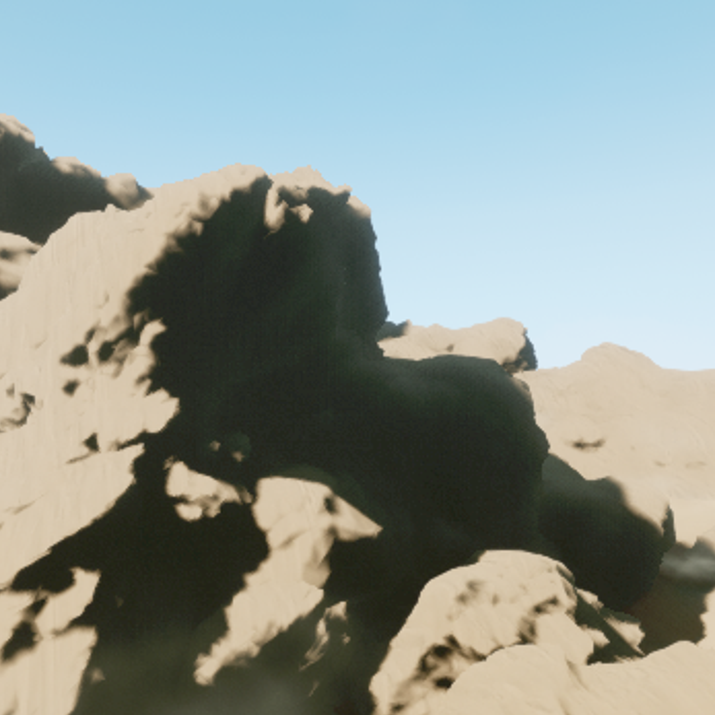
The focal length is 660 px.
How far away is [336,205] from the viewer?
63.2 metres

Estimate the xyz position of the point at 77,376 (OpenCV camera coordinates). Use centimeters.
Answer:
(-2203, 158, 5178)

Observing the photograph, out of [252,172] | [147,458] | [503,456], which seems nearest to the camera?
[147,458]

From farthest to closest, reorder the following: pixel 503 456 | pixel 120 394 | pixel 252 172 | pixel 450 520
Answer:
pixel 503 456 > pixel 450 520 > pixel 252 172 > pixel 120 394

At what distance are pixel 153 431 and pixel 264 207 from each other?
64.5 ft

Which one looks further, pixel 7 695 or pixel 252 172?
pixel 252 172

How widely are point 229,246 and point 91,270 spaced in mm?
11158

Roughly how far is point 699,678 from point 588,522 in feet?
142

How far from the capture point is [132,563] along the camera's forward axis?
41506 mm

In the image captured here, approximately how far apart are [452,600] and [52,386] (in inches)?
1368

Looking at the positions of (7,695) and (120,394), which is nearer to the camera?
(7,695)

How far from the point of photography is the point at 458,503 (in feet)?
199

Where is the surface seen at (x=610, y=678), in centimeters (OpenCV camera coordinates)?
(1122, 1430, 2835)

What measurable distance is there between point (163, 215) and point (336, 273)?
16.2 m

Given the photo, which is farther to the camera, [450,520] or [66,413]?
[450,520]

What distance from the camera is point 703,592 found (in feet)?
225

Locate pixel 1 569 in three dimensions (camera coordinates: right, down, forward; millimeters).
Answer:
(-21752, 13003, 39433)

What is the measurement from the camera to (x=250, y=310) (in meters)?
53.2

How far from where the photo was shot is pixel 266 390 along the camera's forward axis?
5737 cm

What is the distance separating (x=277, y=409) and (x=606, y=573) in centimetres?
3815

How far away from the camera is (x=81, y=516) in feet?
132

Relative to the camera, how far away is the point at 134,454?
45.8 m

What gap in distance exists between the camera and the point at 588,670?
29062 millimetres
